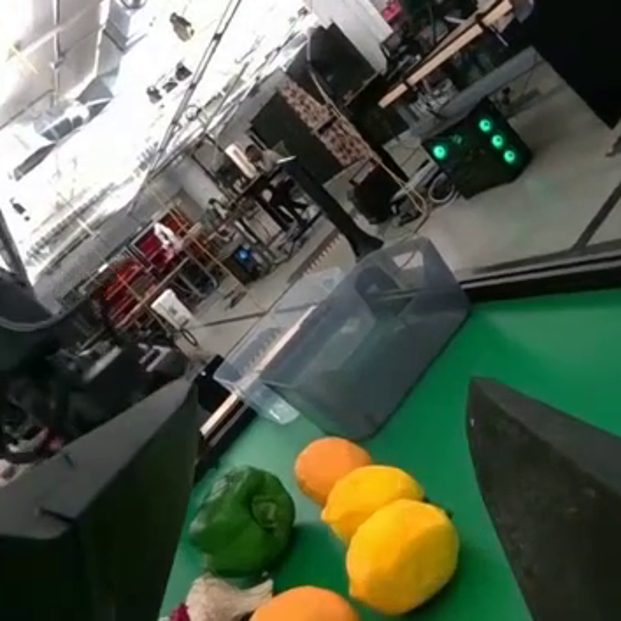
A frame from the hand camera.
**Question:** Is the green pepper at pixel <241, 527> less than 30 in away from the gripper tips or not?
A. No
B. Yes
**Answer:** B

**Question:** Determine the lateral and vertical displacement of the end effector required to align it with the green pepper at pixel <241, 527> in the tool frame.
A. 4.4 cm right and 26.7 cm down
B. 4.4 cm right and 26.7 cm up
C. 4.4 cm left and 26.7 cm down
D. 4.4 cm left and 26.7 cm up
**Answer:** C

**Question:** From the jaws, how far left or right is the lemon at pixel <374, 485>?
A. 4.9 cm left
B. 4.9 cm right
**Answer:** B

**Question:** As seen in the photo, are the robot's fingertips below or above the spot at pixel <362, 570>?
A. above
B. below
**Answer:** A

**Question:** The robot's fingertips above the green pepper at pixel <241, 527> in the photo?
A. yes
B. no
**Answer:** A

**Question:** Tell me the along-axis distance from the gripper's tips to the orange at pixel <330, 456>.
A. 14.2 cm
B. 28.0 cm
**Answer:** B

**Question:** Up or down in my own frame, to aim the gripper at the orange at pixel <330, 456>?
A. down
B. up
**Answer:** A

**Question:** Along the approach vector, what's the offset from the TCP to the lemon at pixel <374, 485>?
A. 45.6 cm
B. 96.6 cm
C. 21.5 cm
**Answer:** C

